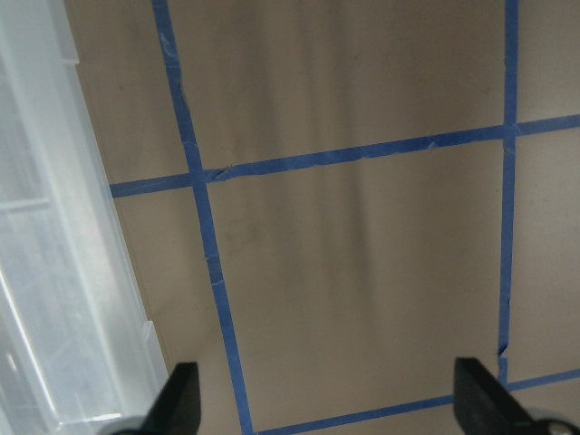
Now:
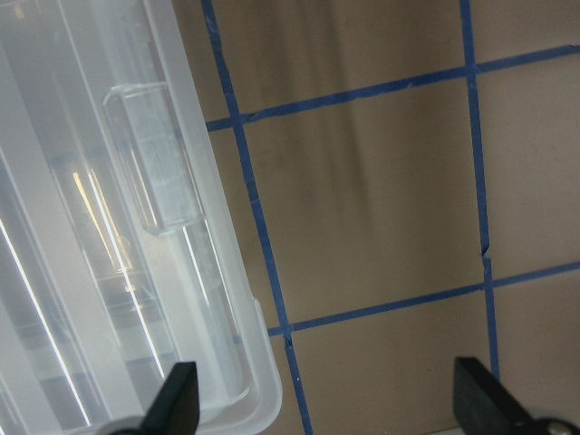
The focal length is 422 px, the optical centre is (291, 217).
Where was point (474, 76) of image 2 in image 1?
[513, 138]
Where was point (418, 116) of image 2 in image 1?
[438, 185]
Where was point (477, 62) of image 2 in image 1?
[518, 120]
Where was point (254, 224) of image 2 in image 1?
[215, 311]
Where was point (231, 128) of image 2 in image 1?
[190, 187]
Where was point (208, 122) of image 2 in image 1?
[159, 178]
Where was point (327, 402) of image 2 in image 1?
out of view
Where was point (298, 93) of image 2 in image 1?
[285, 147]
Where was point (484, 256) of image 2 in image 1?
[501, 355]
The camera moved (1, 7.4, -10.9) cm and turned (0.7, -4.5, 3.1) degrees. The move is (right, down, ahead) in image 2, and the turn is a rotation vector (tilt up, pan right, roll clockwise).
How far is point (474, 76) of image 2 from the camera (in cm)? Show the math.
In image 1: (513, 138)
Lens distortion: small
Corrected for the turn = (513, 138) rotated by (-0.7, 4.5, -3.1) degrees = (552, 127)
Shift in x = 552 − 474 = 78 px
Pixels from centre = 552 − 291 = 261 px
Depth = (focal length × move right − pixels from centre × move ahead) / shift = (422 × 1 − 261 × (-10.9)) / 78 = (422 − (-2844.9)) / 78 = 3266.9 / 78 = 41.9 cm
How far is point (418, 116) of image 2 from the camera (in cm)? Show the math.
In image 1: (438, 185)
Lens distortion: small
Corrected for the turn = (438, 185) rotated by (-0.7, 4.5, -3.1) degrees = (474, 180)
Shift in y = 180 − 116 = 64 px
Pixels from centre = 180 − 217 = -37 px
Depth = (focal length × move down − pixels from centre × move ahead) / shift = (422 × 7.4 − (-37) × (-10.9)) / 64 = (3122.8 − 403.3) / 64 = 2719.5 / 64 = 42.5 cm
